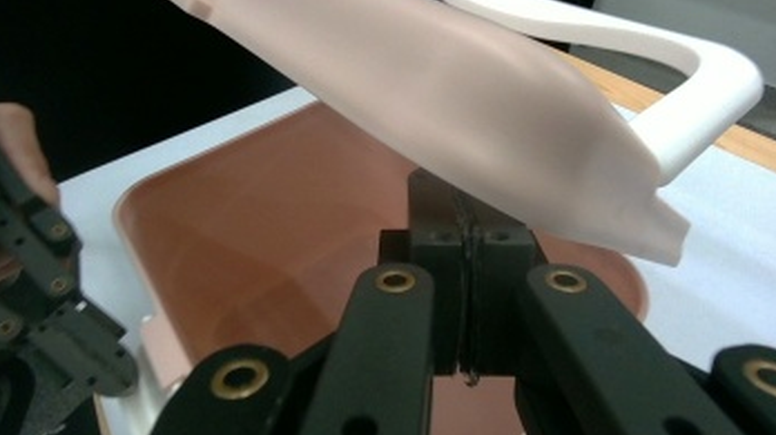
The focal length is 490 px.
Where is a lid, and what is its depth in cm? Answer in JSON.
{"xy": [418, 88], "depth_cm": 8.0}
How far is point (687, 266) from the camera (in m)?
0.340
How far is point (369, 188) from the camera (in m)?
0.353
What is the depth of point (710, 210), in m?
0.378
